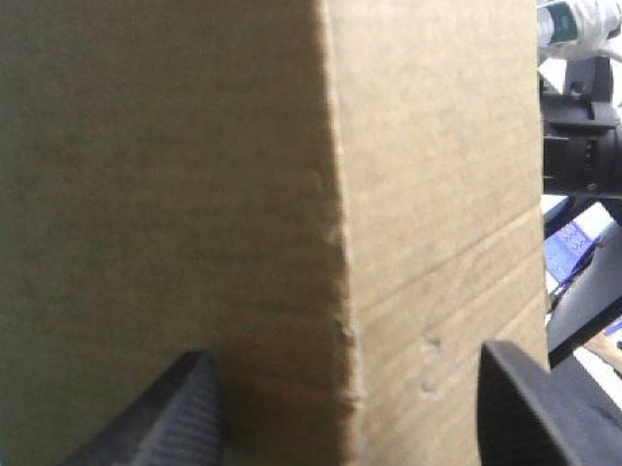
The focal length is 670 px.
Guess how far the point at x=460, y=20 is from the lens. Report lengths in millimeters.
137 mm from the camera.

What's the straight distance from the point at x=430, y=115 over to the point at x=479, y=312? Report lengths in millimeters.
The distance is about 51 mm.

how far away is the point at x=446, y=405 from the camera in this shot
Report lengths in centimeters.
Somewhere near 13.9 cm.

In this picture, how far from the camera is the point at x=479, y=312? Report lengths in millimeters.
Roughly 153 mm.

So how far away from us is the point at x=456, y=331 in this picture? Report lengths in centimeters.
Looks like 14.1 cm.

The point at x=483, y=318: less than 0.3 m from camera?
yes

